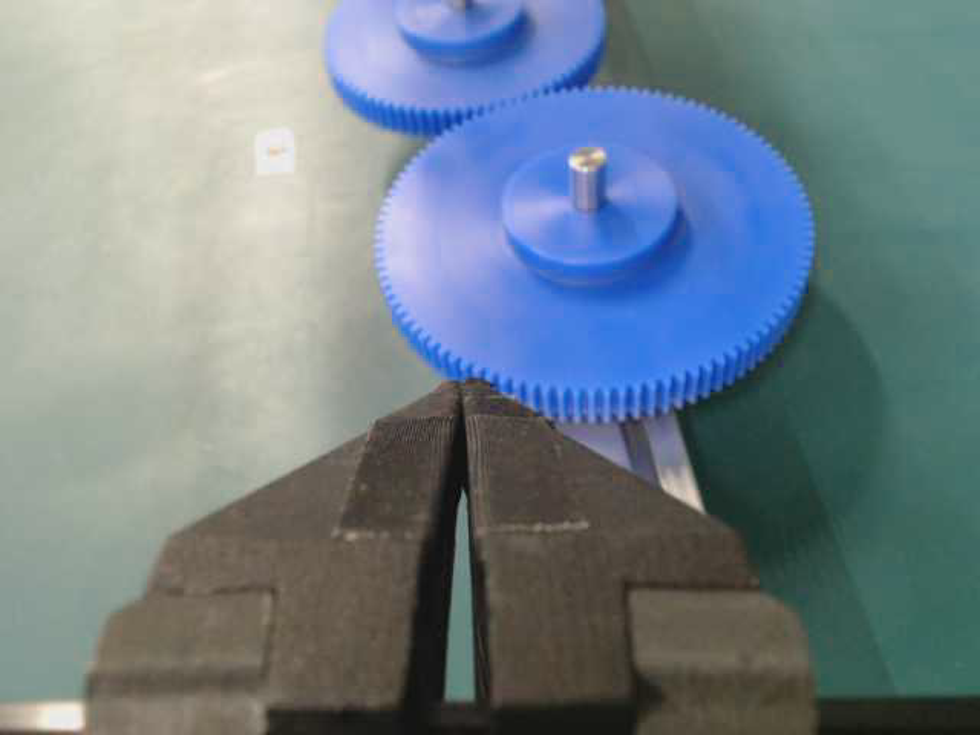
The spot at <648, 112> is 5 cm above the table.
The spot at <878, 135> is 0 cm above the table.
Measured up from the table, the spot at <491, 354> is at 5 cm.
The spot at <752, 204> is 5 cm above the table.
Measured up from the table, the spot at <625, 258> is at 6 cm.
